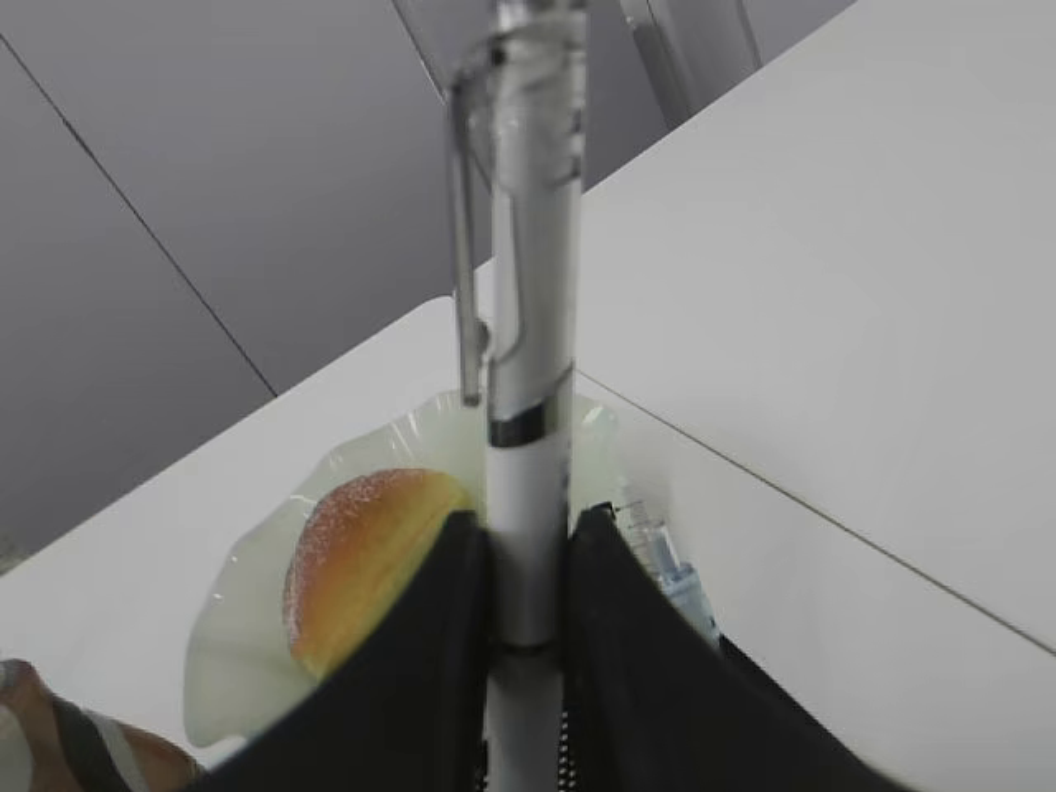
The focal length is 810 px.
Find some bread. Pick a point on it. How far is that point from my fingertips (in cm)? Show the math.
Where the fingertips would meet: at (523, 533), depth ≈ 12.1 cm
Bread: at (372, 532), depth ≈ 37.8 cm
Forward = object depth − fingertip depth = 37.8 − 12.1 = 25.7 cm
Right of the fingertips ≈ -7.3 cm
Down from the fingertips ≈ 5.3 cm
Total distance = √(forward² + right² + down²) = √(25.7² + (-7.3)² + 5.3²) = 27.2 cm
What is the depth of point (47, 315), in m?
1.046
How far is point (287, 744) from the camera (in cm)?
6.5
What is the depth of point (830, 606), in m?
0.306
